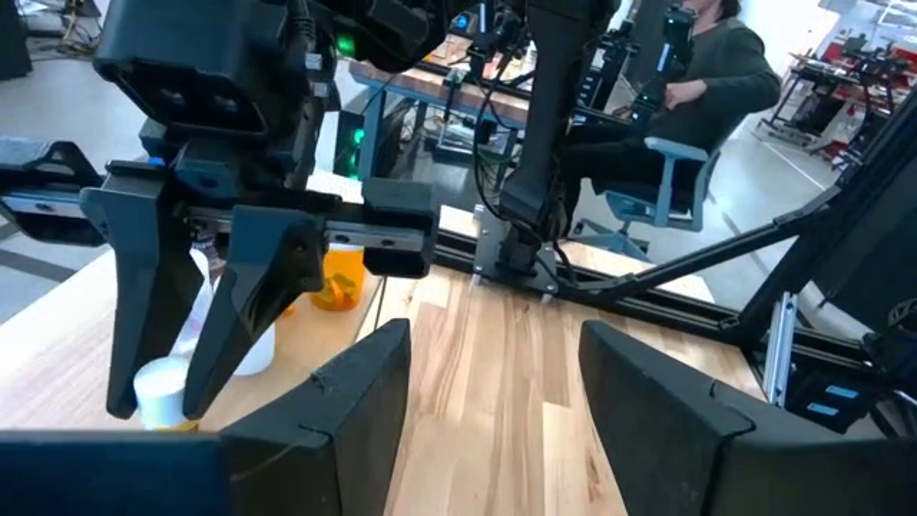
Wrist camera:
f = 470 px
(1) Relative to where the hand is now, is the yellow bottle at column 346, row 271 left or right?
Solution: Left.
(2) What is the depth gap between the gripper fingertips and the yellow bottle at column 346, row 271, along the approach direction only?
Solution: About 221 mm.
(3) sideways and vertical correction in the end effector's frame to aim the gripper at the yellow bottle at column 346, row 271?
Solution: Left: 96 mm, down: 67 mm.
